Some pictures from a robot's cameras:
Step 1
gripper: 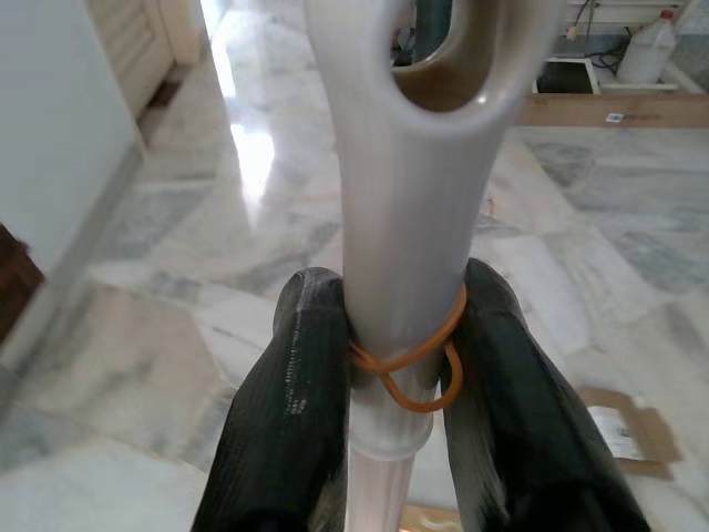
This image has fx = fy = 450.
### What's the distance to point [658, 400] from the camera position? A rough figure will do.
87 cm

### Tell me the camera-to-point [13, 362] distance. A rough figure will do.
86 cm

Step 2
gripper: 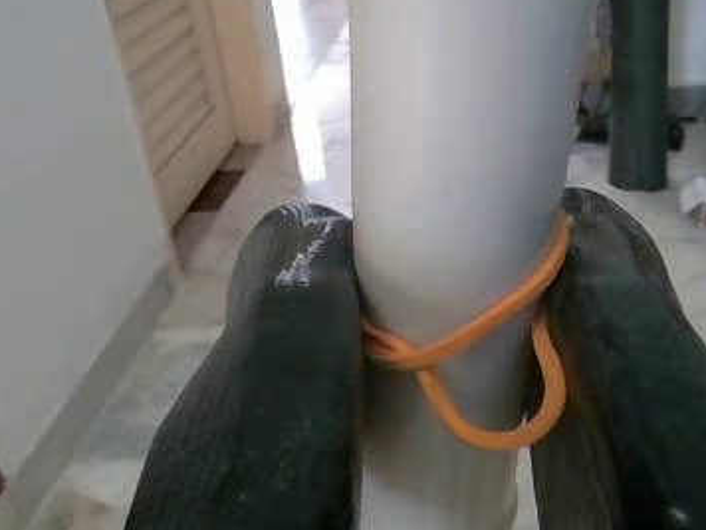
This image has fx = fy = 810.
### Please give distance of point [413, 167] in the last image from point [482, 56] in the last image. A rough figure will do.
1 cm

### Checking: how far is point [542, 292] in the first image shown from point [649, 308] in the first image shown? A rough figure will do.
24 cm

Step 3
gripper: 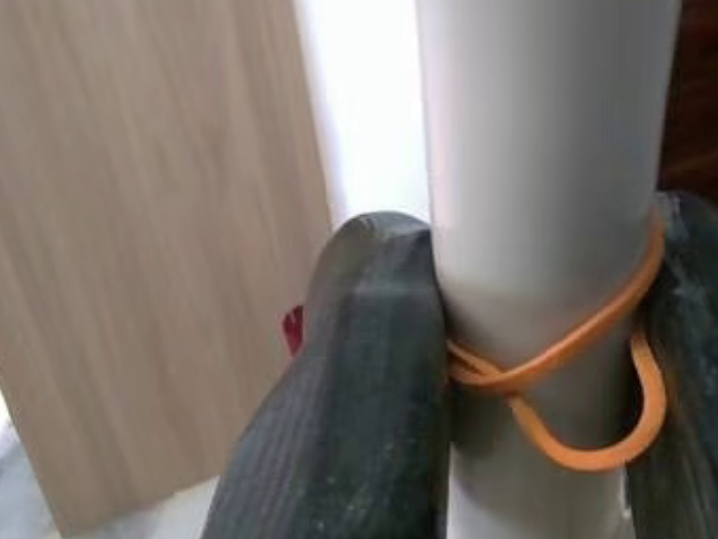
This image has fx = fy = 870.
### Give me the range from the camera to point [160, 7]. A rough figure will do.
96 cm

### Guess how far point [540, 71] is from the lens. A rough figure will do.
6 cm

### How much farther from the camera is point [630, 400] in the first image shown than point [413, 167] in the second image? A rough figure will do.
79 cm

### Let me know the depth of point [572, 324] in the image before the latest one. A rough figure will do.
7 cm

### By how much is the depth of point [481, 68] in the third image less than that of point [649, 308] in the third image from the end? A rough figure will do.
95 cm

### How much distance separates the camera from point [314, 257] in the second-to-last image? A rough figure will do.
8 cm

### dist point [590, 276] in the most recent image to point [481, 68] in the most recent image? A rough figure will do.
2 cm

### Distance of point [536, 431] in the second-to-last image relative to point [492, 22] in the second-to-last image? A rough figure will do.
4 cm

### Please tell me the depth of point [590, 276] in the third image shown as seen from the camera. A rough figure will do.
7 cm

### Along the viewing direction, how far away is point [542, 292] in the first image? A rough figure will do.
103 cm

